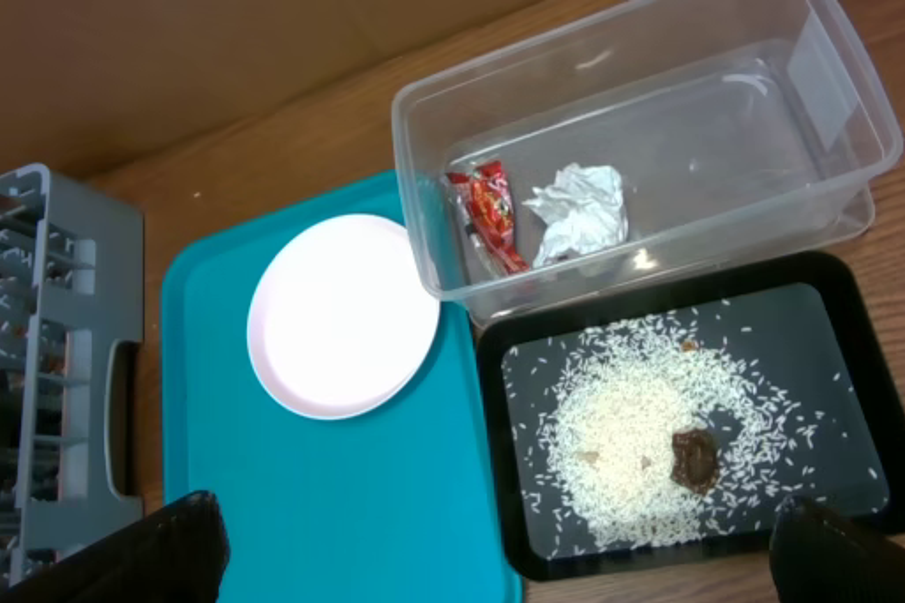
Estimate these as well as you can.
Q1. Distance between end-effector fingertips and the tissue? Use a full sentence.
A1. Measured from the fingertips, the tissue is 36.7 cm away.

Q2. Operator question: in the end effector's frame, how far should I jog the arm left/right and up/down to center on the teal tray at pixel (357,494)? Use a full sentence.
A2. To center the teal tray at pixel (357,494) on the tool axis, the gripper moves 11.6 cm left and 25.9 cm down.

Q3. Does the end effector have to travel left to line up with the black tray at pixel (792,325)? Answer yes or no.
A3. No

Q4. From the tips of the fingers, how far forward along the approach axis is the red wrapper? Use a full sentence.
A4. Along where the gripper points, the separation between its tips and the red wrapper is 42.8 cm.

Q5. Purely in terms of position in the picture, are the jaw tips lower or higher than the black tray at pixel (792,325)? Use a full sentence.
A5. In the picture, the jaw tips appear lower than the black tray at pixel (792,325).

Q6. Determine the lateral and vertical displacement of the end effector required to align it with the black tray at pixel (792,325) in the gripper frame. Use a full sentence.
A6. In the gripper's frame, pointing the fingers straight at the black tray at pixel (792,325) calls for a shift of 21.5 cm right and 10.9 cm down.

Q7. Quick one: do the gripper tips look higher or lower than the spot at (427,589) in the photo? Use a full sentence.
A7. In the photo, the gripper tips appear higher than the spot at (427,589).

